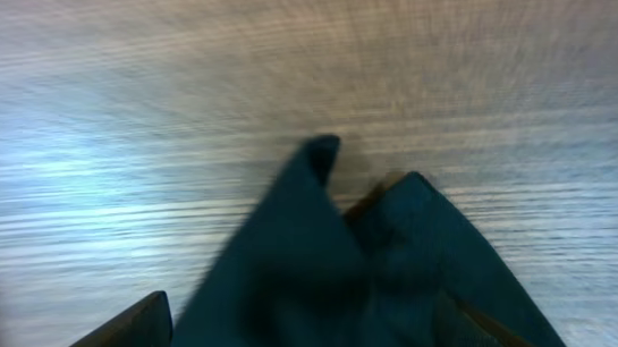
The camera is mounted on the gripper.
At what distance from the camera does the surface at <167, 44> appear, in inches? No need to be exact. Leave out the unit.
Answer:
5
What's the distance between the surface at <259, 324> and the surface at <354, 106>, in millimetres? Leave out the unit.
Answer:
86
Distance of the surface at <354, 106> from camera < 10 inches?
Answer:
yes
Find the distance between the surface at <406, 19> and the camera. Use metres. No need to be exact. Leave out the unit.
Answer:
0.13
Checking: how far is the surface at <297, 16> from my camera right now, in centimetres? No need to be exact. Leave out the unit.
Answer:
13
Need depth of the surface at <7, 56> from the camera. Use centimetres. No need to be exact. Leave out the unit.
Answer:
14
